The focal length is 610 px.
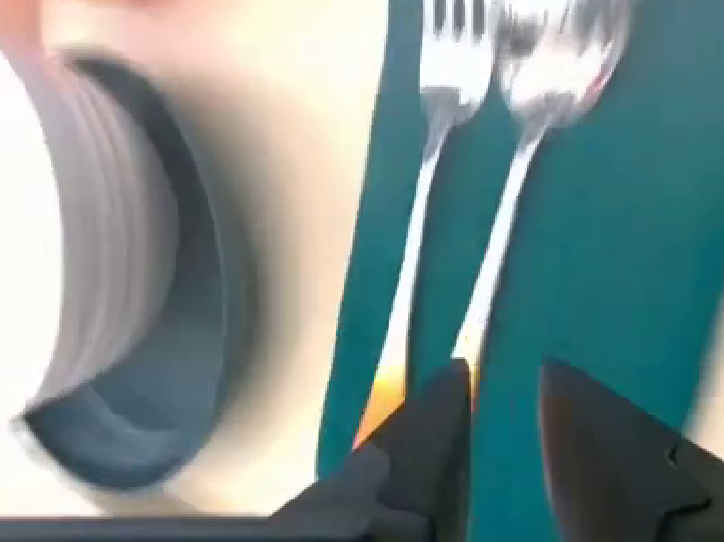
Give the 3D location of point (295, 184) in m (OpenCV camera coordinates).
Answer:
(-0.025, -0.034, 0.248)

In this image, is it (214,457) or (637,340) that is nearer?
(637,340)

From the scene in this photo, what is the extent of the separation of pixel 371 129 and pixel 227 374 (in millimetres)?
110

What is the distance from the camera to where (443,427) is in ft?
0.236

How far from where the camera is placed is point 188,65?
278mm

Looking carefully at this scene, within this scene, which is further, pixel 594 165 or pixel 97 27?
pixel 97 27

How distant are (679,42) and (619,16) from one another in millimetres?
20

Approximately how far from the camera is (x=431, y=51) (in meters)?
0.203

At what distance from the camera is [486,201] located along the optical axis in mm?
190

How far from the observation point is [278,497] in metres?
0.277

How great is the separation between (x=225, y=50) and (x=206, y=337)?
12.2 centimetres

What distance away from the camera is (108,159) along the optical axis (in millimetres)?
223

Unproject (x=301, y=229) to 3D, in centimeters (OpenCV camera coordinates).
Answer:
(-2.3, -1.7, 25.0)

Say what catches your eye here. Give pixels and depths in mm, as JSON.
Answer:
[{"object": "shiny metal fork", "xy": [433, 74], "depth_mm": 203}, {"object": "shiny metal spoon", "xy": [554, 38], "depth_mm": 175}]

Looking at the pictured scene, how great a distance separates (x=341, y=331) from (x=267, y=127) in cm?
8.8

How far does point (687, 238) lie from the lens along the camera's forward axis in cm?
15.4

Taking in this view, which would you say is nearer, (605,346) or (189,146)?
(605,346)

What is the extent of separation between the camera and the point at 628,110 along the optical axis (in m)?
0.161
